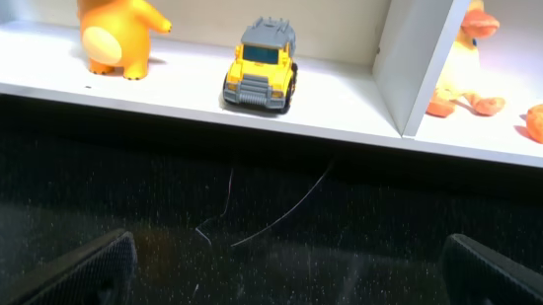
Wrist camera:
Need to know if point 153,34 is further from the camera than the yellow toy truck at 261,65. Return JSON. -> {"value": true}
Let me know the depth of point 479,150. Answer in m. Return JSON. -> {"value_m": 0.293}
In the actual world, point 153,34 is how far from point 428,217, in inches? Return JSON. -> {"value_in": 17.0}
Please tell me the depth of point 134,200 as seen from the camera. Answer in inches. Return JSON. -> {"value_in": 12.5}
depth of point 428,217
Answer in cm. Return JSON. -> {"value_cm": 34.4}
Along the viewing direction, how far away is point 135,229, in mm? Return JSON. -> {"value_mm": 288}
